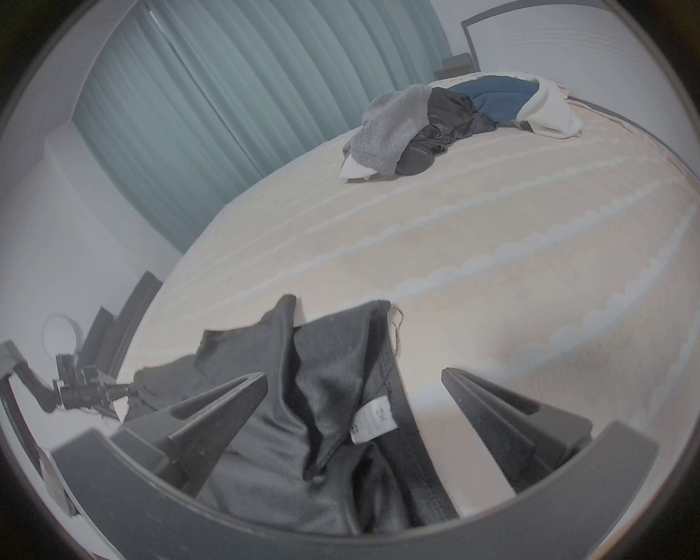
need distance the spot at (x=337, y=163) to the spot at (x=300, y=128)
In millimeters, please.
About 1102 mm.
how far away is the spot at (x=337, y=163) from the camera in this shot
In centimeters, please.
Somewhere near 47.4 cm.
